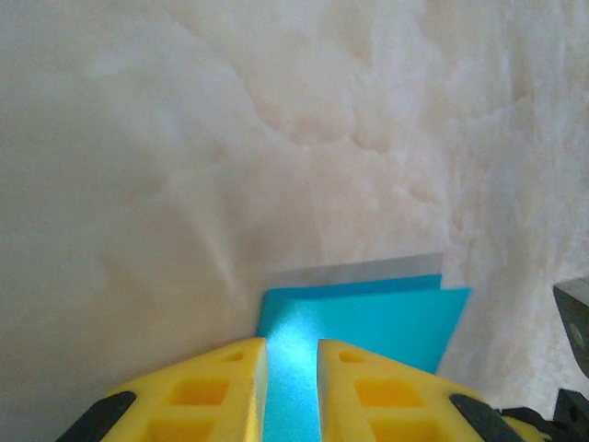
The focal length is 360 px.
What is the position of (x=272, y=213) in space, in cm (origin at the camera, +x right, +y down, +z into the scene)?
(-0.4, -0.3, 9.2)

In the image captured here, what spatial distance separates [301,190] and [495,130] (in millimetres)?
127

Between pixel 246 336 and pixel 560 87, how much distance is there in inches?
10.09

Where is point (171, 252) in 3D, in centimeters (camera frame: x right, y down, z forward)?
(-2.5, 0.6, 7.6)

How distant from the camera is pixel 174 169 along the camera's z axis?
0.07 meters

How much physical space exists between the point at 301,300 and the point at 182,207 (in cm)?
4.3

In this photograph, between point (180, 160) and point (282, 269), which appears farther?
point (282, 269)

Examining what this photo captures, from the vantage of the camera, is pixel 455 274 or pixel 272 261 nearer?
pixel 272 261

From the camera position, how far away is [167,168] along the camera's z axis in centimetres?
7.3

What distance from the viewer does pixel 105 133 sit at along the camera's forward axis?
0.212 ft

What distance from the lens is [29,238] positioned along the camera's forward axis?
0.195 ft

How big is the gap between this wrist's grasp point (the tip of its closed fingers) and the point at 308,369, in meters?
0.02

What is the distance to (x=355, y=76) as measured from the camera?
0.10 m

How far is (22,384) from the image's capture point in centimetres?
6.2

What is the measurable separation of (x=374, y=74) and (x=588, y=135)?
28.5 cm

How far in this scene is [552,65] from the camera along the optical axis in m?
0.21

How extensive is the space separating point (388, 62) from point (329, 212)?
0.170ft

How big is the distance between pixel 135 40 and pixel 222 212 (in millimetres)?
37

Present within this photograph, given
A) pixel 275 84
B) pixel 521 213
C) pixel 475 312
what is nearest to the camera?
pixel 275 84

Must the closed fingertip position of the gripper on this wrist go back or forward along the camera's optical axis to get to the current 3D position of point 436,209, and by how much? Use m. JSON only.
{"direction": "forward", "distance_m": 0.052}

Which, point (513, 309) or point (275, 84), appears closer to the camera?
point (275, 84)

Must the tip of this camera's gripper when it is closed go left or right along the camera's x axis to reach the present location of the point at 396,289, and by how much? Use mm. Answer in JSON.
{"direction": "right", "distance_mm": 38}

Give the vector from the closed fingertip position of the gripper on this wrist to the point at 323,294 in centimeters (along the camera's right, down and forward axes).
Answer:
(0.9, -1.4, 1.3)

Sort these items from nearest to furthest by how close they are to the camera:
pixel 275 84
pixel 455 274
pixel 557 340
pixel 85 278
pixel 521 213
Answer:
pixel 85 278, pixel 275 84, pixel 455 274, pixel 521 213, pixel 557 340

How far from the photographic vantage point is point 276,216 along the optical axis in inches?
3.66

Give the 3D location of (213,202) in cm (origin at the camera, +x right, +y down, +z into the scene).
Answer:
(-1.7, -0.5, 8.1)

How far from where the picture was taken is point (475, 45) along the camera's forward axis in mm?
147
